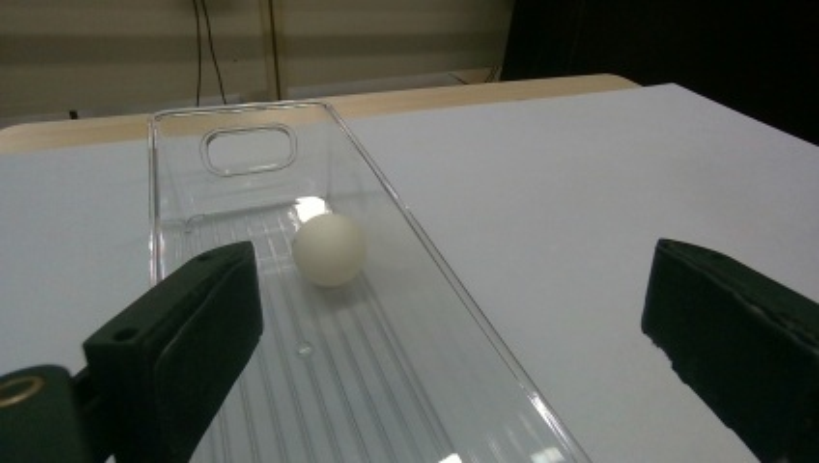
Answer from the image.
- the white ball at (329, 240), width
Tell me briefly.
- About 0.040 m, judging by the image.
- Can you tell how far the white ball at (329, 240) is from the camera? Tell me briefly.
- Looks like 0.231 m.
